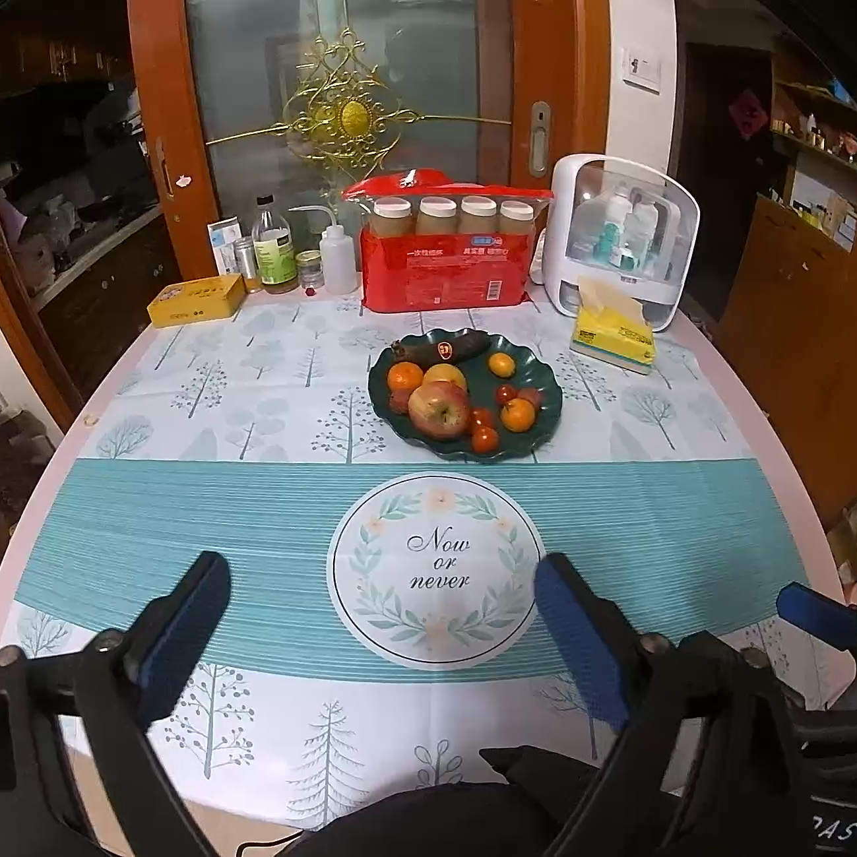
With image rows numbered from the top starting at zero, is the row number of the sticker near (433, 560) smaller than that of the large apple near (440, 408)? no
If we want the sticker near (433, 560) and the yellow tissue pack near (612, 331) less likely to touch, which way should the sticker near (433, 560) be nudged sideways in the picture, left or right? left
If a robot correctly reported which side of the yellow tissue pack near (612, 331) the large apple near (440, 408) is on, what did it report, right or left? left
